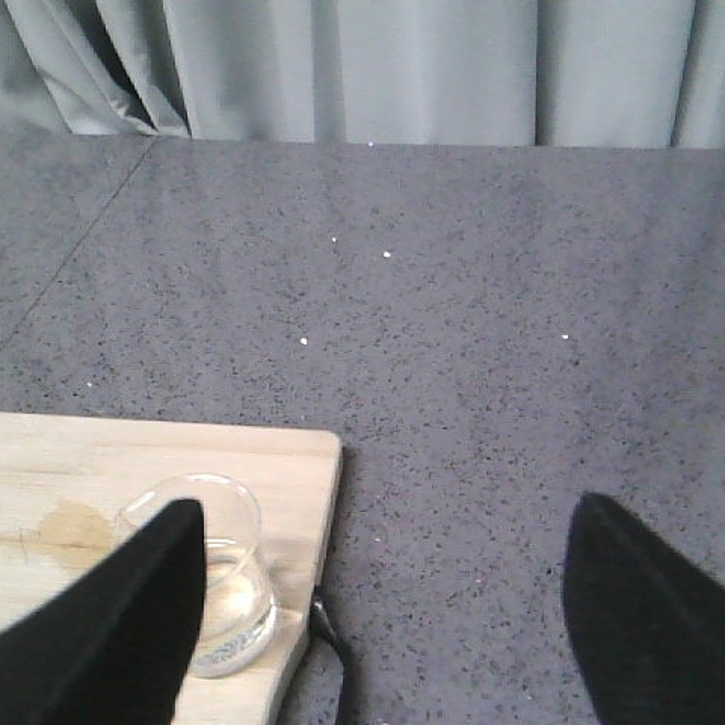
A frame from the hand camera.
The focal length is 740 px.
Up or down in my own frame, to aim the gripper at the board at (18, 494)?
down
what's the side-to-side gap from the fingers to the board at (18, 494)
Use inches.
left: 6.6 inches
